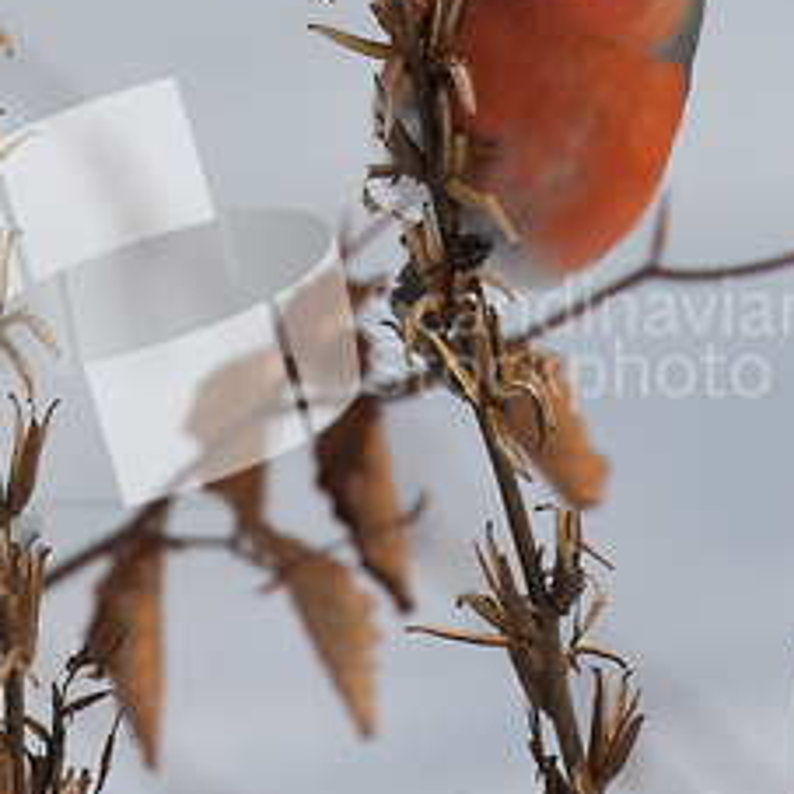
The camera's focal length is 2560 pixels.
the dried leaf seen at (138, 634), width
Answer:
Close to 1.6 cm.
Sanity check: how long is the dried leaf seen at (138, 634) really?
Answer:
That's around 4.7 cm.
